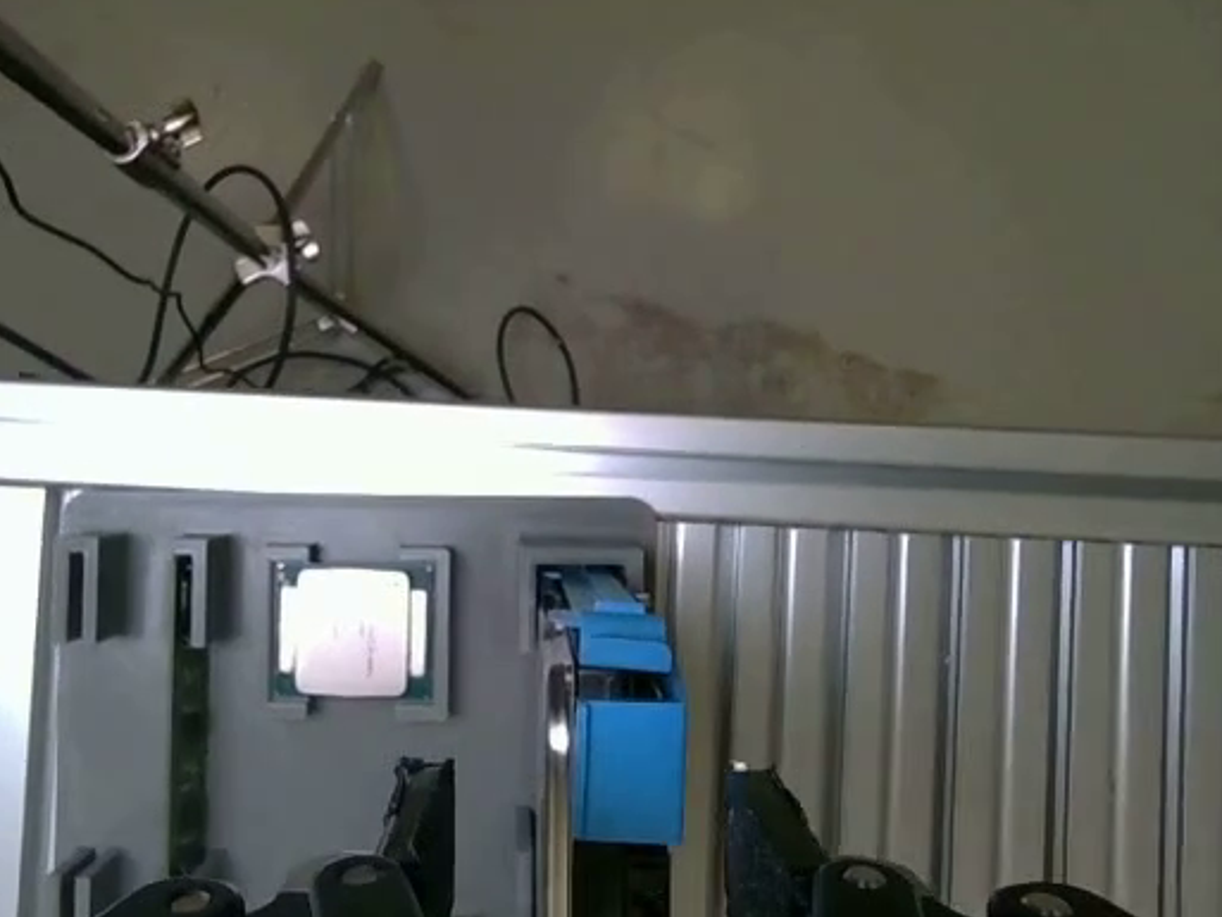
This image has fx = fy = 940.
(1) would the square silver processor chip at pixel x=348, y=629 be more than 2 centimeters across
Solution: Yes
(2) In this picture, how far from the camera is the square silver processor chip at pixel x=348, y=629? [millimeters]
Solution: The square silver processor chip at pixel x=348, y=629 sits 309 millimeters from the camera.
